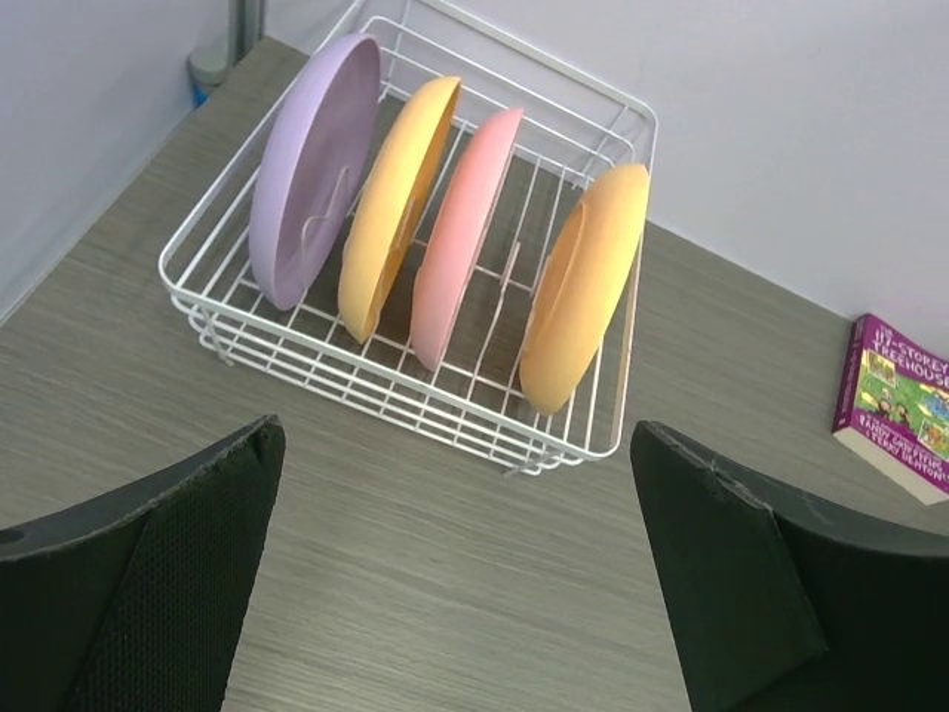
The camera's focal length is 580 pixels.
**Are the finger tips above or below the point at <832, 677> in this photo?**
Above

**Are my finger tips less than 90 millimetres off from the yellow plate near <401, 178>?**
No

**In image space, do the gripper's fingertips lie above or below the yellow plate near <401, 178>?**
Below

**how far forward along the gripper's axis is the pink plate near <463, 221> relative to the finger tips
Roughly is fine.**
193 millimetres

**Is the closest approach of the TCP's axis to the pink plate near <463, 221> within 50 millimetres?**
No

